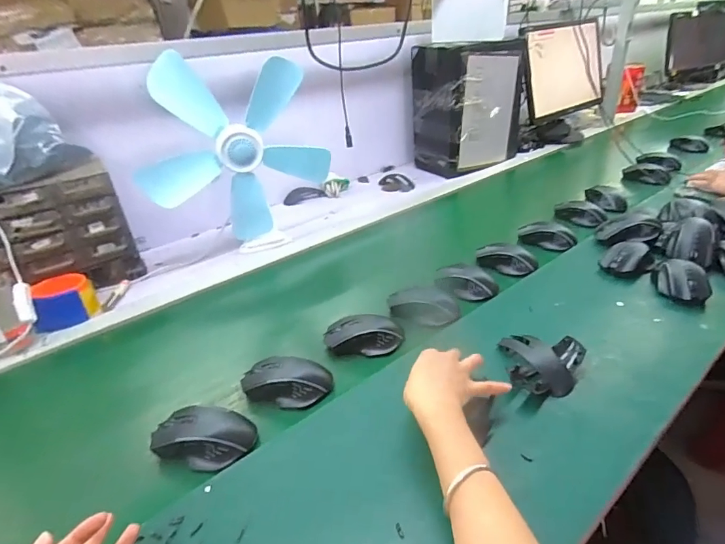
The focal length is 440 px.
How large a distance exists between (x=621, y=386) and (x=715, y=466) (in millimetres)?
1093

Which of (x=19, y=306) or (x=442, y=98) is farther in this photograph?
(x=442, y=98)

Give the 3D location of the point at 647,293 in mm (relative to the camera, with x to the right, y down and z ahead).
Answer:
(481, 36, 705)

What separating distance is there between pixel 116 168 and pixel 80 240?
0.222m

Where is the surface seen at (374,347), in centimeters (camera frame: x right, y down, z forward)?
(2.0, 11.1, 64.5)

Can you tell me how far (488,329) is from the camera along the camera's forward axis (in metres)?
0.661

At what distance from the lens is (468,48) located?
44.64 inches

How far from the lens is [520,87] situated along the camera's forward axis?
133.2cm

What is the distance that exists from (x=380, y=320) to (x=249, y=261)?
0.369m

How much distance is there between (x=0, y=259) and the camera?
75.0 cm

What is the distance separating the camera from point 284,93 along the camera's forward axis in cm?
83.9

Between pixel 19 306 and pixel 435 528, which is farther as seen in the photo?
pixel 19 306

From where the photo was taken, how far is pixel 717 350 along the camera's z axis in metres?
0.567

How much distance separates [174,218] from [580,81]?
4.471 feet

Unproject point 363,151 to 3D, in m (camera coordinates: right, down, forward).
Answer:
(0.006, -0.357, 1.305)

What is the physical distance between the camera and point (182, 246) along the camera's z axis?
1.018 m

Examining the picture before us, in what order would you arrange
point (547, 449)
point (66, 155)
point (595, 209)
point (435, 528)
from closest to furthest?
point (435, 528) < point (547, 449) < point (66, 155) < point (595, 209)

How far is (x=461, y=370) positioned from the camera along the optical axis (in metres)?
0.500

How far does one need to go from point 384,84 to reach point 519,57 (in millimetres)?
426

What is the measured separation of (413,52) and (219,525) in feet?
3.927

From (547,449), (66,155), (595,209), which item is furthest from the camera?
(595,209)

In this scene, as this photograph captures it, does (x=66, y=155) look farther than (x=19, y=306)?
Yes

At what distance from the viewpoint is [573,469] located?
0.441 meters
